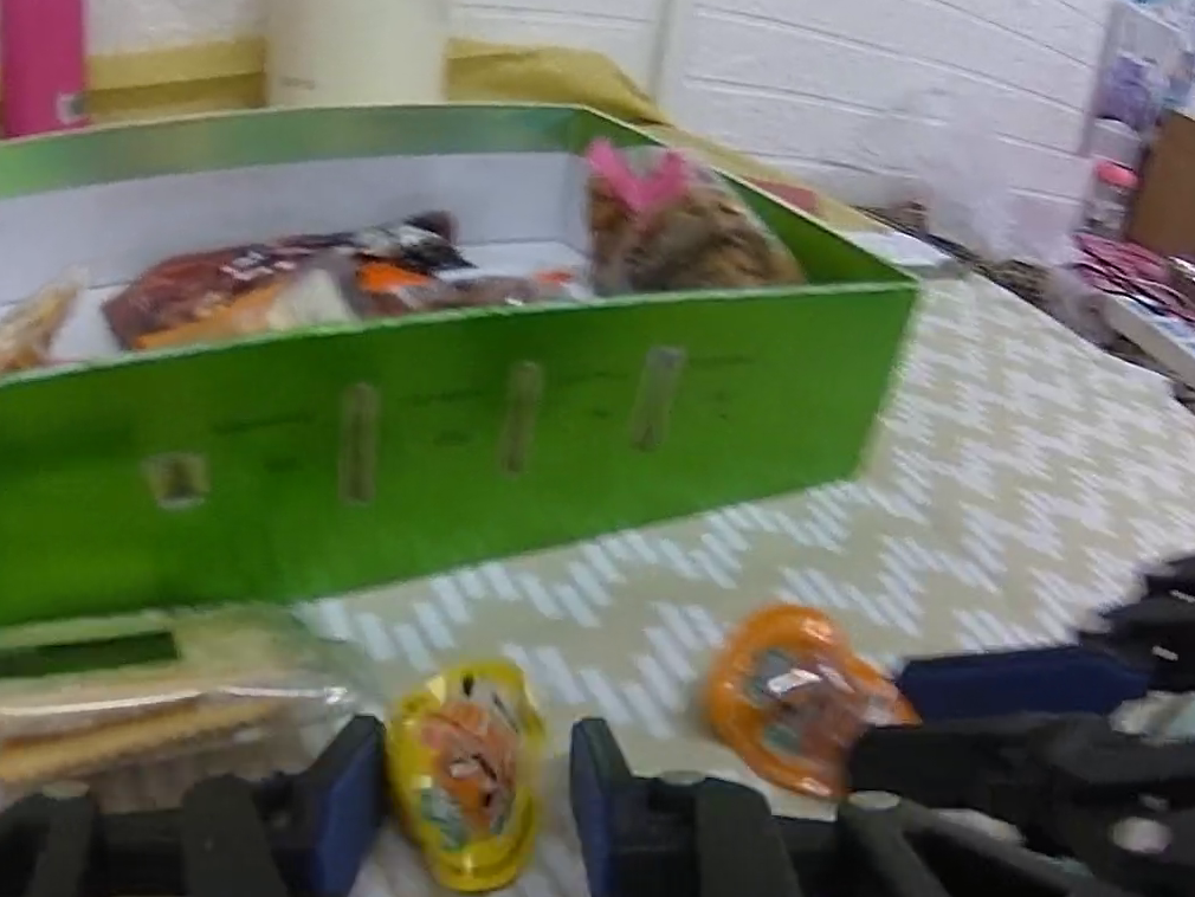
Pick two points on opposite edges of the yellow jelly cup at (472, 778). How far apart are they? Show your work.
Real span ≈ 4.1 cm
Edge pixels: (446, 668), (499, 890)
Span in pixels = √((499 − 446)² + (890 − 668)²) = 228 px
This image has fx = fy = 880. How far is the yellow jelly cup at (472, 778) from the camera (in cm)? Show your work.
Depth = focal length × real span / span in pixels = 880 × 4.1 / 228 = 15.8 cm
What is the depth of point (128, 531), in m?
0.166
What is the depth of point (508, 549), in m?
0.220
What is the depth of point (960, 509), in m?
0.267
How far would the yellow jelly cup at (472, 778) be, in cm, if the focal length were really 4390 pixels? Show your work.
Depth = focal length × real span / span in pixels = 4390 × 4.1 / 228 = 78.9 cm
